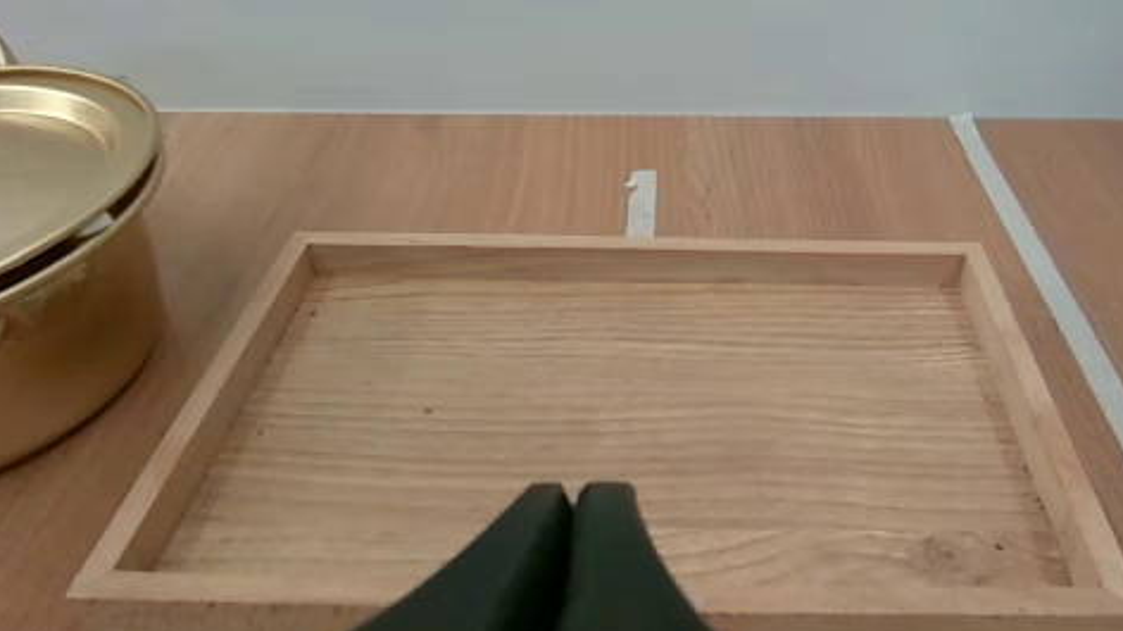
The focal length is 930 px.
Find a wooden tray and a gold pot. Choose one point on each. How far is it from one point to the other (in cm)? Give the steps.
Wooden tray: at (831, 425), depth ~ 28.9 cm
Gold pot: at (39, 158), depth ~ 29.7 cm
Difference in the image plane ~ 26.8 cm
Depth difference = 29.7 - 28.9 = 0.8 cm
Distance = sqrt(difference in the image plane**2 + depth difference**2) = sqrt(26.8**2 + 0.8**2) = 26.8 cm
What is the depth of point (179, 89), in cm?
47.1
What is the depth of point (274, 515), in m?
0.258
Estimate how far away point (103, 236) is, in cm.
26.4
